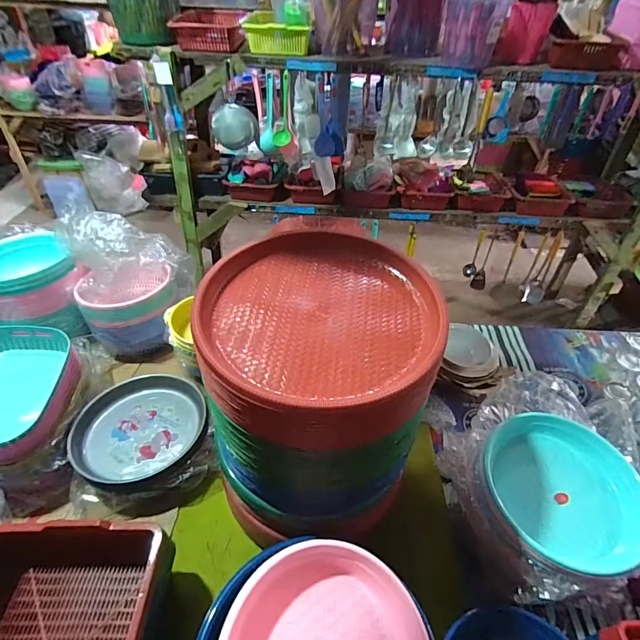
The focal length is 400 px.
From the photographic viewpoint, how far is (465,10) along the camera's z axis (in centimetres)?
120.3

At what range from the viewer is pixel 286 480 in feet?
2.18

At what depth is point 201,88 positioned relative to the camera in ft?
4.77

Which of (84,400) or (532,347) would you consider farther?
(532,347)

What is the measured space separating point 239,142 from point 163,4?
1.532ft

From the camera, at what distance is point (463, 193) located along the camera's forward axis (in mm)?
1686

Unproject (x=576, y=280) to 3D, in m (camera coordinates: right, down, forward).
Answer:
(1.363, -0.208, 2.124)

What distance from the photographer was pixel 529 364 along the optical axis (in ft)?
4.01

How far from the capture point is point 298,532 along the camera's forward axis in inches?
28.69

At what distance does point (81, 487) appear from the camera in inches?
33.38

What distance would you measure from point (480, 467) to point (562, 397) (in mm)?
272

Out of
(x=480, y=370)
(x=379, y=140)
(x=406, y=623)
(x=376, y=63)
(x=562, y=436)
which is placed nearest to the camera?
(x=406, y=623)

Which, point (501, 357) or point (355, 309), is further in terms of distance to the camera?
point (501, 357)

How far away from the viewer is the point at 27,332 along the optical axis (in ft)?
3.20

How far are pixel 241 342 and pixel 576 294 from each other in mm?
2337

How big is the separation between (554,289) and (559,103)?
1.11 m

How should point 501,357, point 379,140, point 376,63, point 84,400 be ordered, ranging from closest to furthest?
point 84,400
point 501,357
point 376,63
point 379,140

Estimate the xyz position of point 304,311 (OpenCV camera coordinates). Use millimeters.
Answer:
(-25, -13, 655)

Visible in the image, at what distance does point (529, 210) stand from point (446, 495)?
1.28 metres

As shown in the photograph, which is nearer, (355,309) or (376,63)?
(355,309)

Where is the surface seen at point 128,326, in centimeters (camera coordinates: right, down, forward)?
(-52.7, 1.9, 110.1)

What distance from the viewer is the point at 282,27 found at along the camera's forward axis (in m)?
1.30

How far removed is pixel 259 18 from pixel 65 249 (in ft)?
3.72
